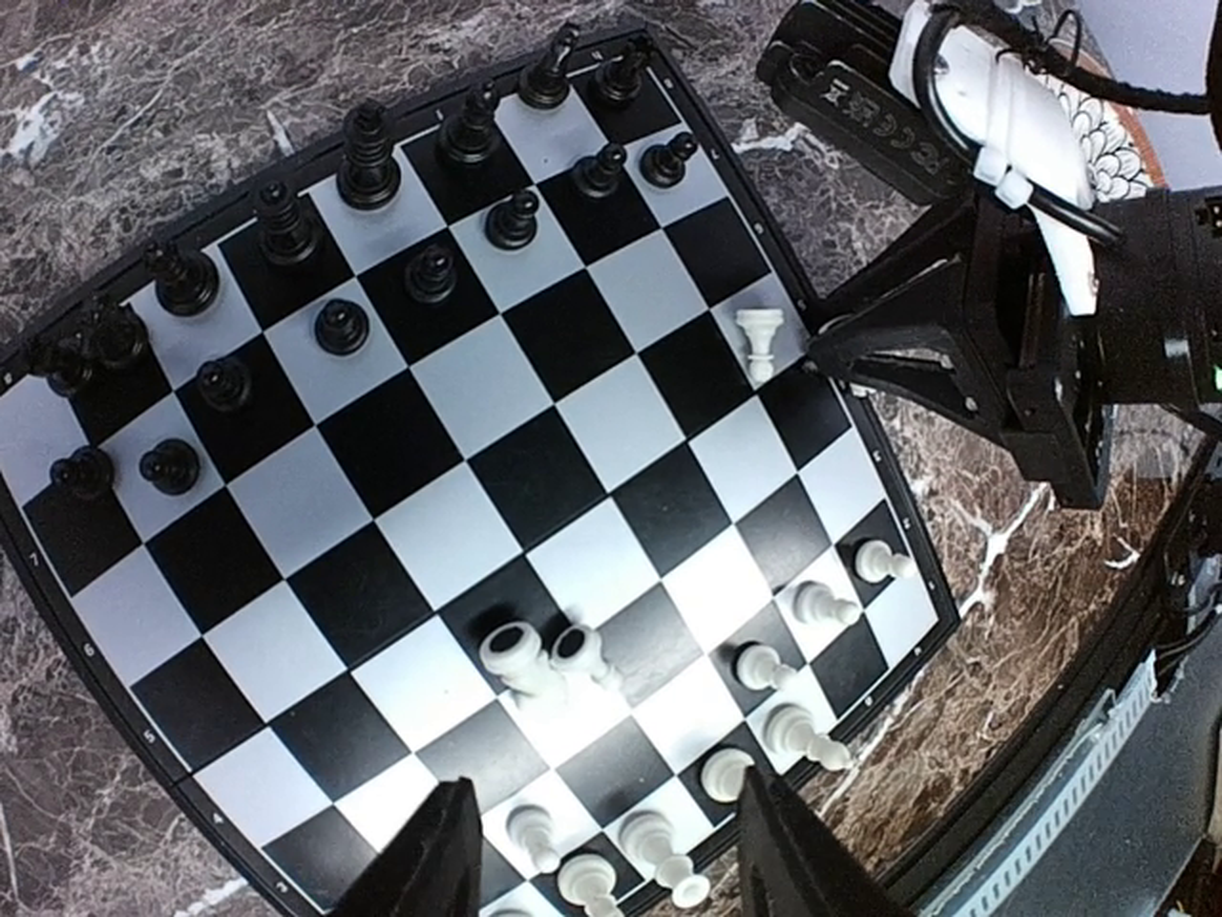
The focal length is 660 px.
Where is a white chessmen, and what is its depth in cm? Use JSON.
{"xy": [757, 323], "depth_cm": 21.7}
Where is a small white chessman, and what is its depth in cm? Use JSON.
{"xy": [875, 562], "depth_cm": 22.6}
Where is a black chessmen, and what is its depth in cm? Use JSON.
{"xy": [172, 463], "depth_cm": 15.2}
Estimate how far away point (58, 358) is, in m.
0.132
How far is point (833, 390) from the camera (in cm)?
23.0
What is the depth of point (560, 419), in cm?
19.6
